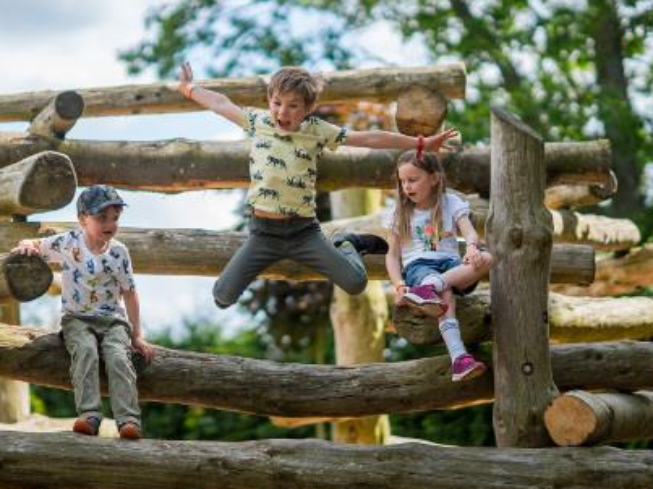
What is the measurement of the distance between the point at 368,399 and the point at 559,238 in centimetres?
363

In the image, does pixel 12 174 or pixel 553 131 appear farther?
pixel 553 131

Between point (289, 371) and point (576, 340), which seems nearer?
point (289, 371)

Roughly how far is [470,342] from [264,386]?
1.25 metres

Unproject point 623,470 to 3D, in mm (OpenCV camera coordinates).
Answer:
(1663, 1268, 7933)

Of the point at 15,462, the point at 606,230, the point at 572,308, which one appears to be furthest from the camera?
the point at 606,230

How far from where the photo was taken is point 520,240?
8.18m

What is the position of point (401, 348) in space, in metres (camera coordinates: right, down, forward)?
(0.86, 1.21, 16.22)

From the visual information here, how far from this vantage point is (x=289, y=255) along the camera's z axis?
27.0 feet

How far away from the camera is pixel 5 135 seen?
946cm

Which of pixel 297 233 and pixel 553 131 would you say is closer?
pixel 297 233

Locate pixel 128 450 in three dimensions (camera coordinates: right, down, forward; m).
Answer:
(-1.06, 1.10, 7.46)

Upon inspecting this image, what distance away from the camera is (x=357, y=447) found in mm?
7786

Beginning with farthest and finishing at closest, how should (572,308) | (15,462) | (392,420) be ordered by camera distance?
(392,420)
(572,308)
(15,462)

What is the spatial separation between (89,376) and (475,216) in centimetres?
346

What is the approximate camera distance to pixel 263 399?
8284 millimetres

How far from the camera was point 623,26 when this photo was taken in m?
20.4

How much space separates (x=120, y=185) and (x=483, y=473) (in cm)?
341

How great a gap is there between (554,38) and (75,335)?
43.4 ft

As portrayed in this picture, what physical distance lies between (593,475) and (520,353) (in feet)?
2.64

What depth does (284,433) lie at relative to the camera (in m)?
16.5

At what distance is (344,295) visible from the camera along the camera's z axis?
1219 cm

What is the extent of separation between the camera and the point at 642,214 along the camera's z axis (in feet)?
62.6
